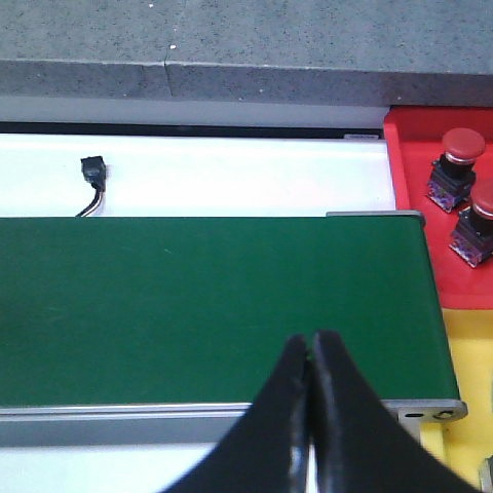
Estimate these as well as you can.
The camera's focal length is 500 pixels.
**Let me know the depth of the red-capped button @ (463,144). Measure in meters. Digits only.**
0.443

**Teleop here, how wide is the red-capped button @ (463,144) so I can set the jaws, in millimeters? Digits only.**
36

